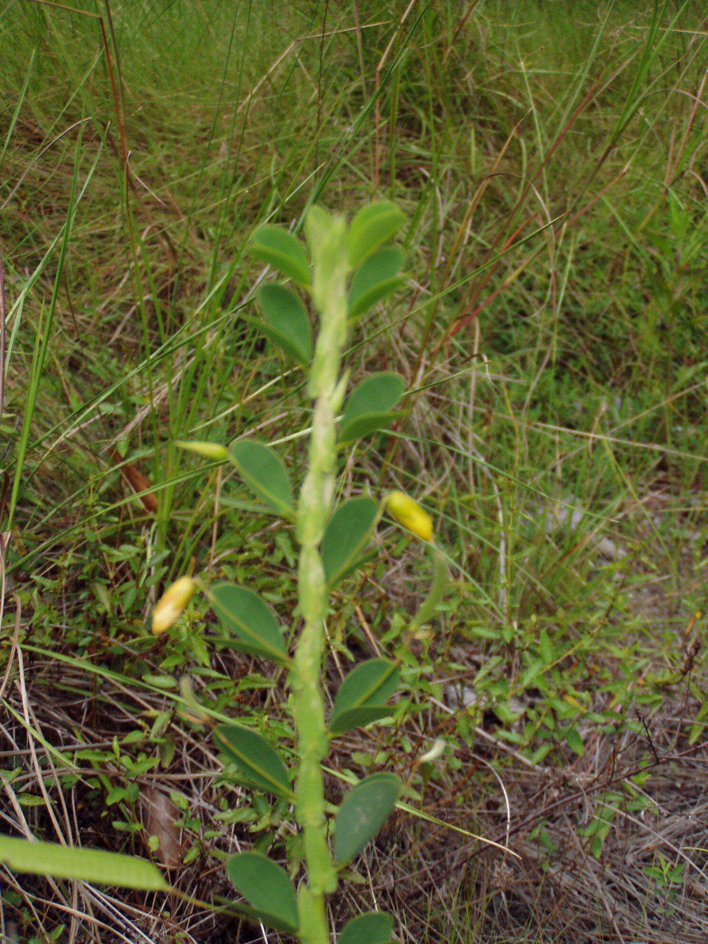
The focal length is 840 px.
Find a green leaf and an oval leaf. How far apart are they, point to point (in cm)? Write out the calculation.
Green leaf: at (348, 536), depth ≈ 18.0 cm
Oval leaf: at (363, 814), depth ≈ 17.1 cm
Gap across the image ≈ 5.6 cm
Depth gap = 18.0 - 17.1 = 0.9 cm
Total distance = sqrt(gap across the image^2 + depth gap^2) = sqrt(5.6^2 + 0.9^2) = 5.7 cm
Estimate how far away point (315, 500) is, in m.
0.163
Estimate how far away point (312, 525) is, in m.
0.163
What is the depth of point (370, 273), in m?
0.183
